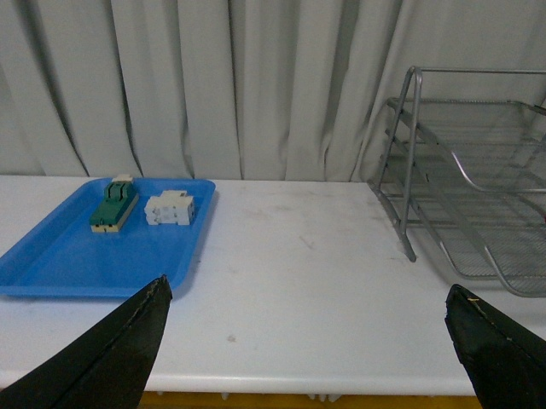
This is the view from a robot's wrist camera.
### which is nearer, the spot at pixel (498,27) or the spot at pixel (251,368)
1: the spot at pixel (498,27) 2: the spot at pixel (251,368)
2

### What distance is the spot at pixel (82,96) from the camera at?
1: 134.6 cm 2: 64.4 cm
2

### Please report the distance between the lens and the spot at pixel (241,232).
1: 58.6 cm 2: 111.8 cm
1

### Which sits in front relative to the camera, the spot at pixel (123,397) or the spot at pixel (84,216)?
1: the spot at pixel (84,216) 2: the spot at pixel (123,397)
2

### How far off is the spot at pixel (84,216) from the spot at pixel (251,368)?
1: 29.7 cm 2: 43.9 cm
2

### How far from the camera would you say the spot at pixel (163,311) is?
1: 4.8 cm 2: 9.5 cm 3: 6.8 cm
2

